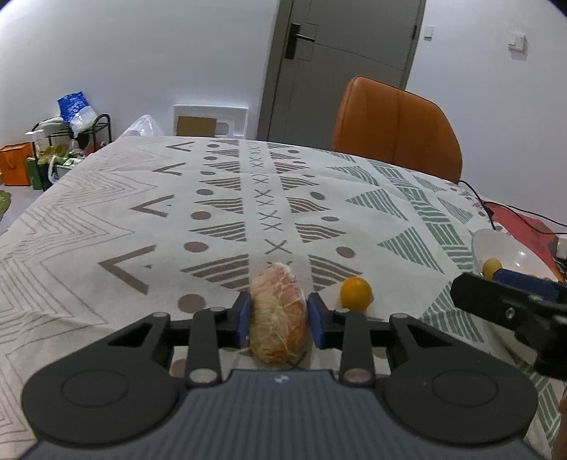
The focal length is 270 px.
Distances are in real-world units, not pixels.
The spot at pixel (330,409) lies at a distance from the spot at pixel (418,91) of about 69 inches.
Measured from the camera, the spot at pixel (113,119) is 53 inches away.
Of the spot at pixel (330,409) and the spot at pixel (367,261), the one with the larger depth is the spot at pixel (367,261).
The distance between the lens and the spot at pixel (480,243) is 9 inches.
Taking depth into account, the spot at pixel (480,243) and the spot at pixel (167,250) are 12 inches apart.
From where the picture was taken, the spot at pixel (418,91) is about 50 inches away.
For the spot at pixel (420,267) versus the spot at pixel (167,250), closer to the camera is the spot at pixel (167,250).
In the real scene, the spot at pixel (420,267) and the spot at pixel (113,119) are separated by 73 inches, point to point.
